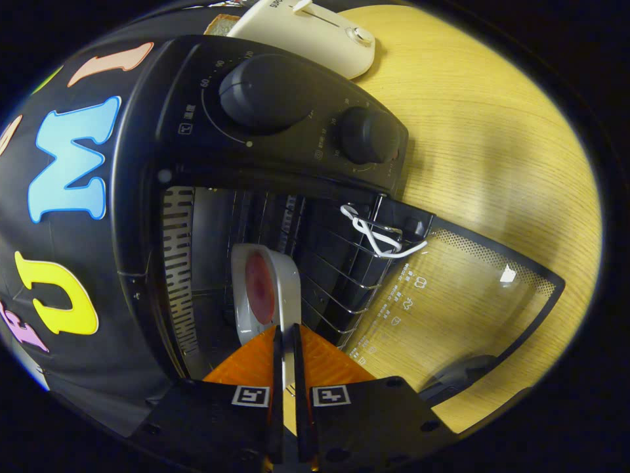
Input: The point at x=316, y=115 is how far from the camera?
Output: about 8.2 cm
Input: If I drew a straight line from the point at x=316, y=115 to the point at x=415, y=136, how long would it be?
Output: about 11.7 cm
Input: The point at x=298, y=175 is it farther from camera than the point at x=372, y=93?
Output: no
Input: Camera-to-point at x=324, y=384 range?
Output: about 7.0 cm
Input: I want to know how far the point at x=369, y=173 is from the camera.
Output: about 12.2 cm
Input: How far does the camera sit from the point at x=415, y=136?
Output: about 15.0 cm
